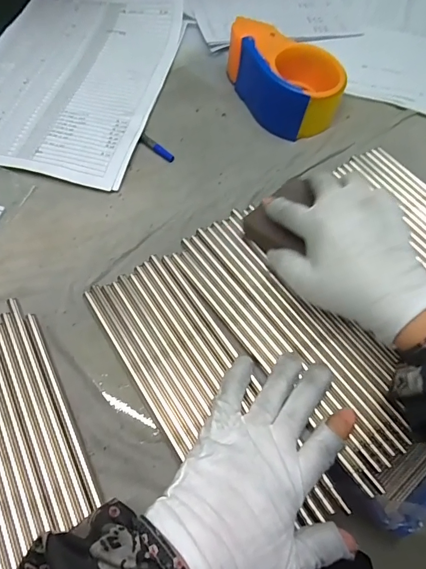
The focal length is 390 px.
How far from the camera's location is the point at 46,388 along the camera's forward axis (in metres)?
0.29

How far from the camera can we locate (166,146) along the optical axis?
1.337ft

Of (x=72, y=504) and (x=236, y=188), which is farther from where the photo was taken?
(x=236, y=188)

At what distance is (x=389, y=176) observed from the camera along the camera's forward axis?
15.55 inches

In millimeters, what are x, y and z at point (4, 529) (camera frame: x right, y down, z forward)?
(-132, 155, 247)

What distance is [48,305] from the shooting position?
0.32 m

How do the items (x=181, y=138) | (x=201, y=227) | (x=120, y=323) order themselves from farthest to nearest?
(x=181, y=138), (x=201, y=227), (x=120, y=323)

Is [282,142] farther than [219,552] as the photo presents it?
Yes

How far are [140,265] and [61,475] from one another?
0.17m

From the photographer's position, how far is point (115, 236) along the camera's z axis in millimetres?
355

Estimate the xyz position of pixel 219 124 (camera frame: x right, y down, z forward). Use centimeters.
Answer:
(0.7, -17.5, 42.7)

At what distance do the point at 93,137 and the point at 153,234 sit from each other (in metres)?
0.13

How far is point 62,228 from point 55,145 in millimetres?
97

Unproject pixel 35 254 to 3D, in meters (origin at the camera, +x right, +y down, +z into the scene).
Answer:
(-0.156, -0.027, 0.343)

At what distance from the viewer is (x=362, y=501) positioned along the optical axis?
2.780 feet

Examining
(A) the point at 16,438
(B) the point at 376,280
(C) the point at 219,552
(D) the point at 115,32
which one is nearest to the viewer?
(C) the point at 219,552

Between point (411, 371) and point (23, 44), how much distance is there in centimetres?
54.8

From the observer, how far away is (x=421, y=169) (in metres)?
0.41

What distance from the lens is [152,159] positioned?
39.9cm

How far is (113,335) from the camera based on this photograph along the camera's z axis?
0.31 meters

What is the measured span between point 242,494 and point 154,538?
0.179 ft

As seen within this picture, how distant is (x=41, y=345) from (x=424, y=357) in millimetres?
271

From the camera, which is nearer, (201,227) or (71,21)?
(201,227)
